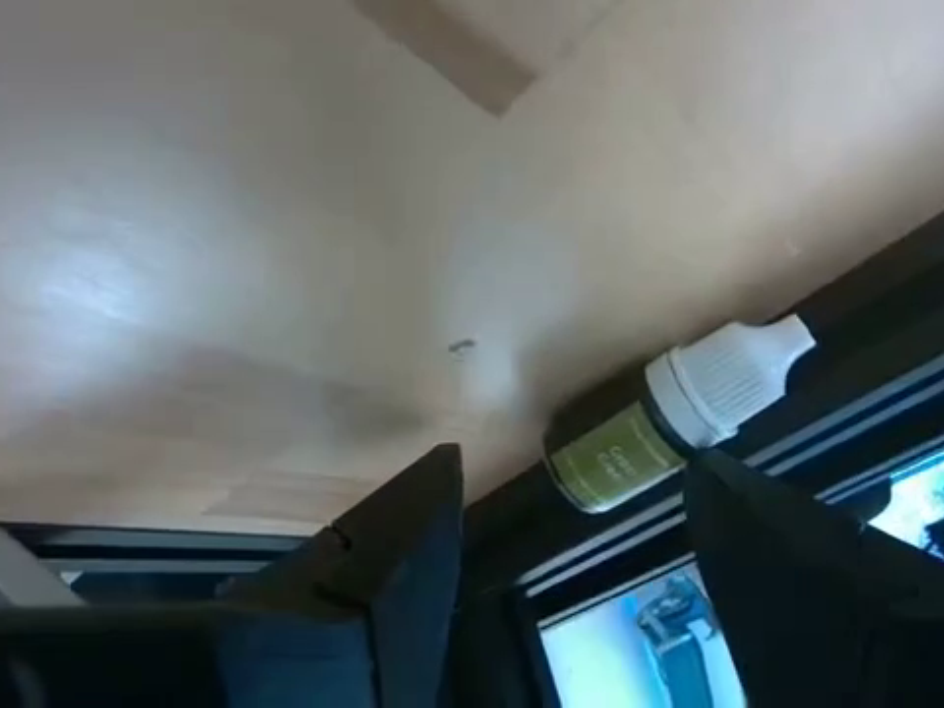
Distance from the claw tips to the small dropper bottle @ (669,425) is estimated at 0.7 inches.
